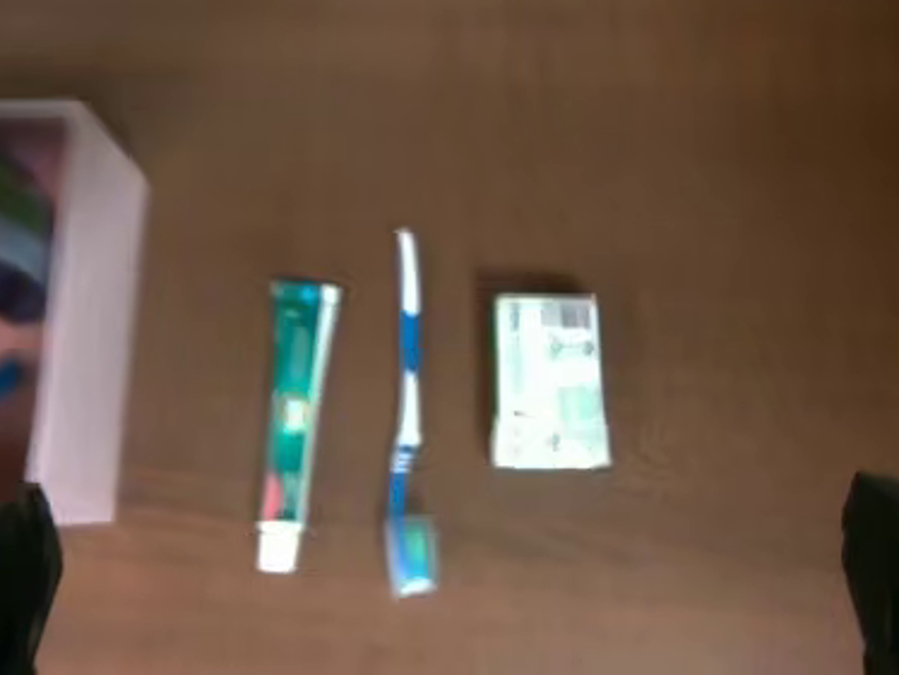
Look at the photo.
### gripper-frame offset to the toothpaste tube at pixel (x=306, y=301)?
6.9 centimetres left, 13.5 centimetres down, 30.0 centimetres forward.

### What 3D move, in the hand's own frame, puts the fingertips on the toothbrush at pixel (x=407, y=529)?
1.3 centimetres left, 22.1 centimetres down, 22.1 centimetres forward.

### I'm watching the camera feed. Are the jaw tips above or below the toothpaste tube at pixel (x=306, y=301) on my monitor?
Below.

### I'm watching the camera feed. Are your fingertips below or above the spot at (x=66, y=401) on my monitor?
Below.

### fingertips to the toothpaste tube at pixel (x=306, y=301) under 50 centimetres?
Yes.

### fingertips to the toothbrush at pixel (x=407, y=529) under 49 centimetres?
Yes.

